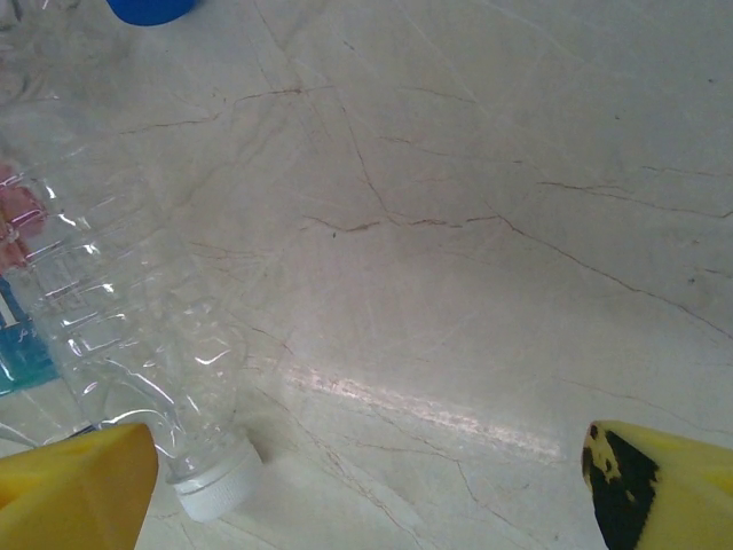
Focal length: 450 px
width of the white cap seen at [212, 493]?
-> 1.7cm
